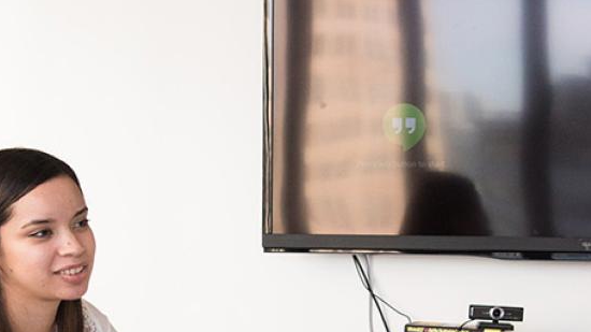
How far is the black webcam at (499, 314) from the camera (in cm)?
354.1
